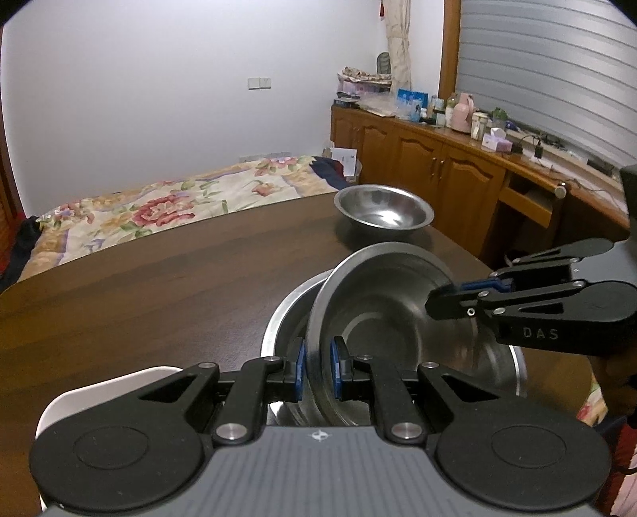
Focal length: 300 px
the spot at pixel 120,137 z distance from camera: 143 cm
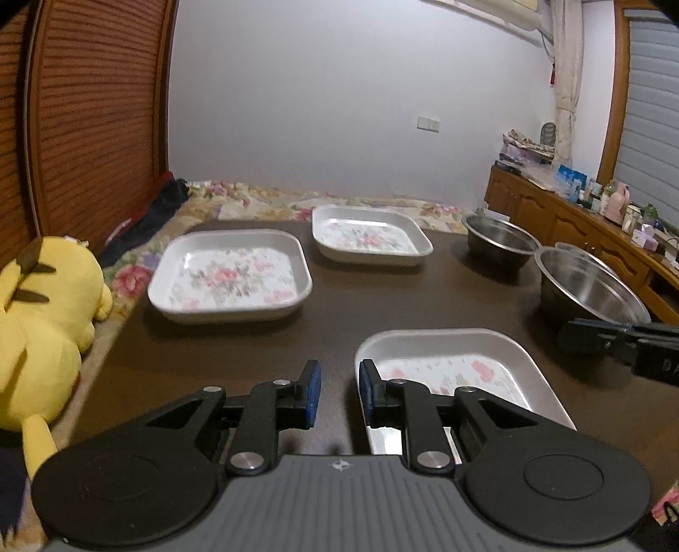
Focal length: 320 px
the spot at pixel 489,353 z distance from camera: 23 cm
